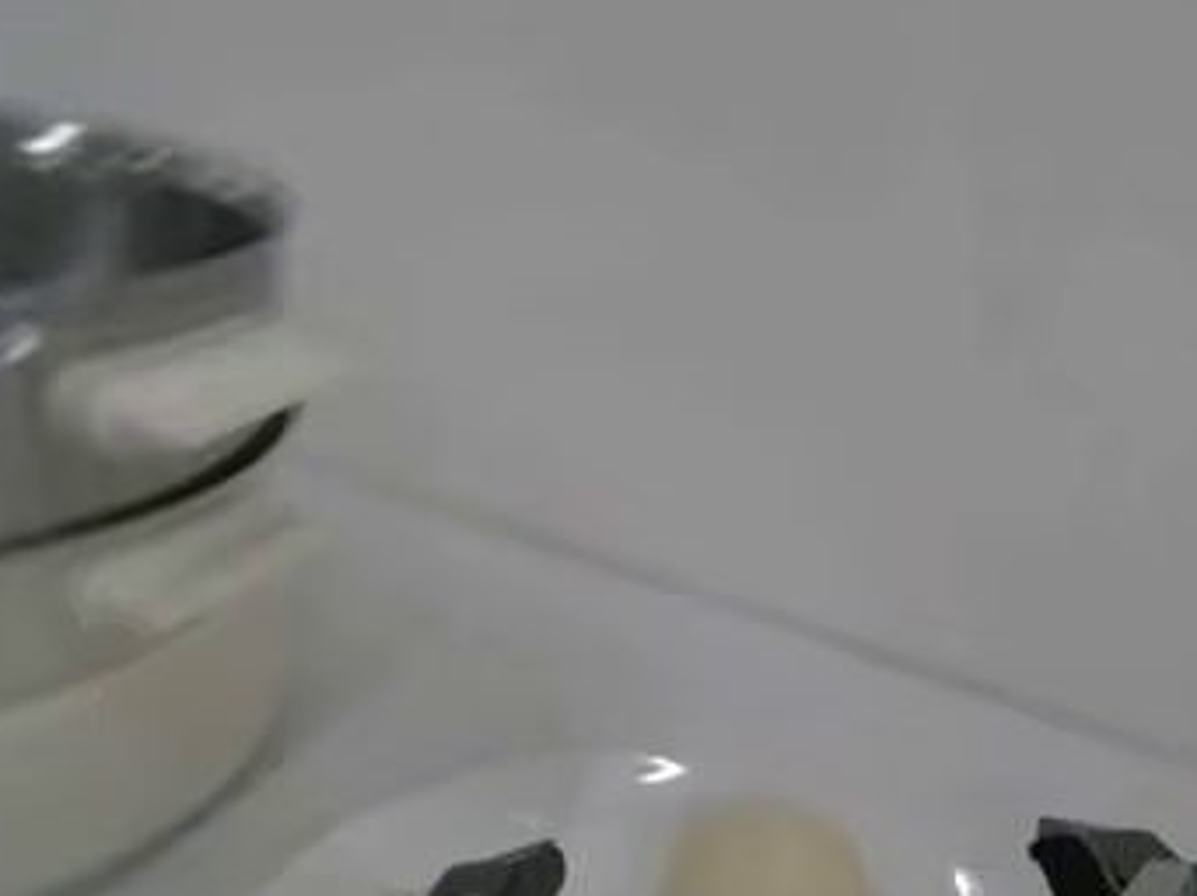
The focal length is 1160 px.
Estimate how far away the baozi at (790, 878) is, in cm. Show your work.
Actual size ≈ 7.8 cm
Endpoints: (663, 878), (866, 878)
Size in pixels = 866 - 663 = 203 px
Depth = focal length * actual size / size in pixels = 1160 * 7.8 / 203 = 44.6 cm
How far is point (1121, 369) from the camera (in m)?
0.532
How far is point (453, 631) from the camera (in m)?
0.598
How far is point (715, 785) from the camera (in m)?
0.508
